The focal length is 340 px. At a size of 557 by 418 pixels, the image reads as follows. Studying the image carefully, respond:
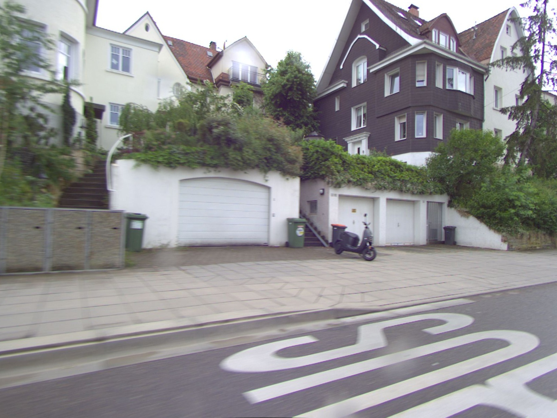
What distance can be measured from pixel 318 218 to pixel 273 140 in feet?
13.3

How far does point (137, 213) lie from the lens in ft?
31.2

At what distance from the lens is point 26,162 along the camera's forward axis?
28.7 ft

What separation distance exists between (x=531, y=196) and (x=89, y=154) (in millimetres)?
19106

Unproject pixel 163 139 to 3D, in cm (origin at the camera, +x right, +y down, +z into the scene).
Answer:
(-380, -219, 1121)

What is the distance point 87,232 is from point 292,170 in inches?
310

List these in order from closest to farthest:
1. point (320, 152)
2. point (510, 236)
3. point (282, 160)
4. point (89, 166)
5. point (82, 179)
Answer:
1. point (82, 179)
2. point (89, 166)
3. point (282, 160)
4. point (320, 152)
5. point (510, 236)

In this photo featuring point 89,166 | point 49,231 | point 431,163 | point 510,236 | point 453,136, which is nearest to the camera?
point 49,231

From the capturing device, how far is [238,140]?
11710 millimetres

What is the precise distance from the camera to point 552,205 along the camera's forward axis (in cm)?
1738

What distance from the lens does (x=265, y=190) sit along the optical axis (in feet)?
42.4

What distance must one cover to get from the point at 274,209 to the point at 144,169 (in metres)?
4.80

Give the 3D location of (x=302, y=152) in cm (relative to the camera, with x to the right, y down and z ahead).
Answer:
(108, -246, 1554)

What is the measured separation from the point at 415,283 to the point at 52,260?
24.0 ft

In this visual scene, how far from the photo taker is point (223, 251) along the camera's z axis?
10372 millimetres

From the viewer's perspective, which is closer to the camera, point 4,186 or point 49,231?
point 49,231

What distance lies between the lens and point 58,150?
31.3 ft

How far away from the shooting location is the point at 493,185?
16813 millimetres

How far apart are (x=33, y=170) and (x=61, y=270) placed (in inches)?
149

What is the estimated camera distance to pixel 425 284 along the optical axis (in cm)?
712

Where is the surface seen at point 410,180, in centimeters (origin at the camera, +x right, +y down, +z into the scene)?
(639, -131, 1684)

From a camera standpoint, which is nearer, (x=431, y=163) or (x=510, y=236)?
(x=510, y=236)

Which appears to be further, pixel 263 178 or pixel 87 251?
pixel 263 178
